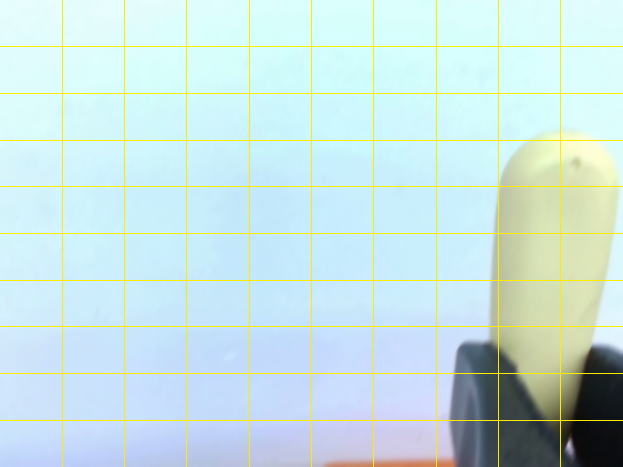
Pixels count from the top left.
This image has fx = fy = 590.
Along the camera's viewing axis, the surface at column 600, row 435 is 10 cm out.
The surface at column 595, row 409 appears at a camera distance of 10 cm.
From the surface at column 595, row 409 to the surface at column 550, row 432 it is 3 cm.
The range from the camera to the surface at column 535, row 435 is 8 cm.
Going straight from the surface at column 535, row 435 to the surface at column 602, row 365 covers 3 cm.
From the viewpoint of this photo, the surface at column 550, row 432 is 8 cm away.
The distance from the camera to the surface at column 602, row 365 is 10 cm.
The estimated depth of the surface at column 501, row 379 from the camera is 9 cm.
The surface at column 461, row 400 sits 10 cm from the camera.
